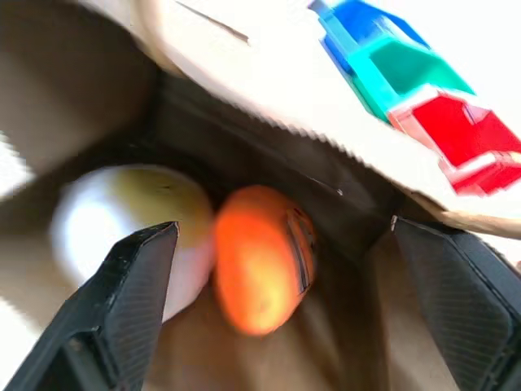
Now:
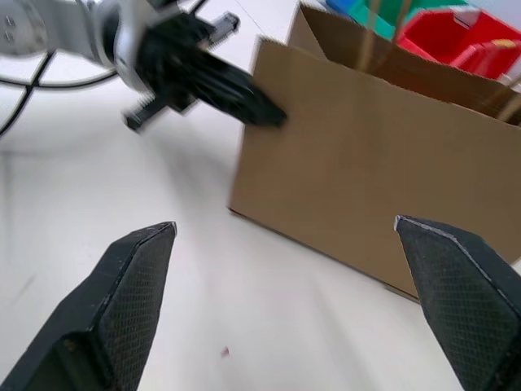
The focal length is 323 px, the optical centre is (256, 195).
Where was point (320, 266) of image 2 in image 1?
out of view
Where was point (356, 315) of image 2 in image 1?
out of view
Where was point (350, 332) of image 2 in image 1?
out of view
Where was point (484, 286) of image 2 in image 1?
on the gripper
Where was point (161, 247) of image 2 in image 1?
on the gripper
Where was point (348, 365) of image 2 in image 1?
out of view
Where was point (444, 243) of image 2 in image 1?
on the gripper
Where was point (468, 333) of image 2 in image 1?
on the gripper
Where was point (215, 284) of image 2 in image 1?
out of view
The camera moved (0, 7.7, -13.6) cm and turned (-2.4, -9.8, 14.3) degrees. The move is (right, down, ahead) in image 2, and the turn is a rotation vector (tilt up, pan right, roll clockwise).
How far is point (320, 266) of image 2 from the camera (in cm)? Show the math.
Match in image 1: out of view, so can't triangulate
Depth ≈ 26.7 cm
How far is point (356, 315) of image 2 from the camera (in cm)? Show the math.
Match in image 1: out of view, so can't triangulate
Depth ≈ 24.7 cm
